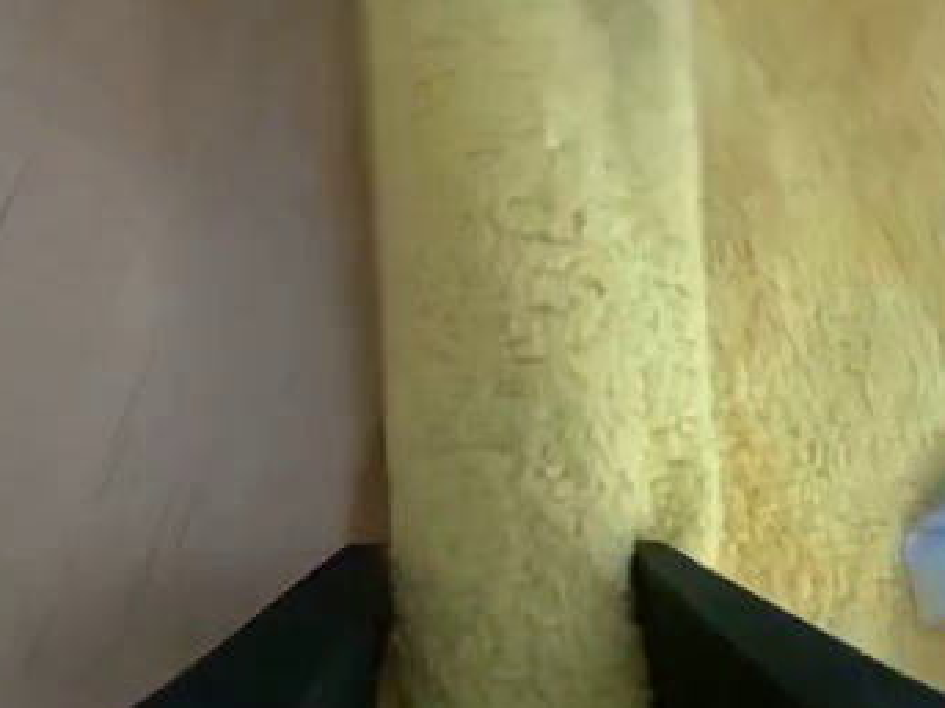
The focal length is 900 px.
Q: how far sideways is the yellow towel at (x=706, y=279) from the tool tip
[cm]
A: 3.1 cm right
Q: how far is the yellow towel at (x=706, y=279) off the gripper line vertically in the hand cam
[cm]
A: 3.2 cm up
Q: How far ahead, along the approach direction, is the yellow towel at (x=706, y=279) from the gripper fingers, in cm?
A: around 2.9 cm
